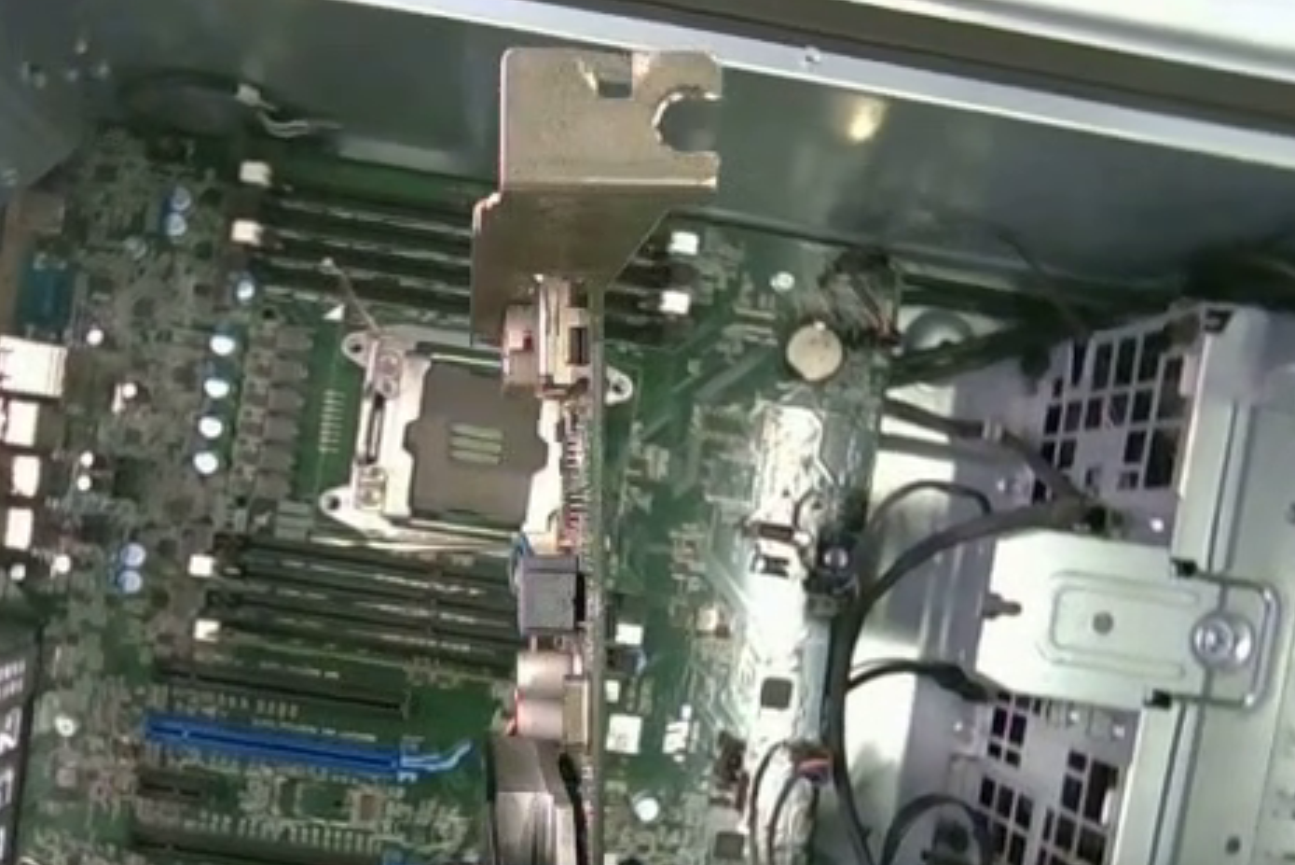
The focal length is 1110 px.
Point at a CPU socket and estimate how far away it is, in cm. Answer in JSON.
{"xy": [457, 454], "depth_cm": 38.9}
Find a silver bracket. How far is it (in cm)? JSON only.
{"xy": [1097, 622], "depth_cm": 32.0}
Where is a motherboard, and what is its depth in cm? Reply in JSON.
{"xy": [278, 477], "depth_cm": 38.7}
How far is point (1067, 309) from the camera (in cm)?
38.9
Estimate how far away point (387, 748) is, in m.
0.394
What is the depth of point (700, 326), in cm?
39.2
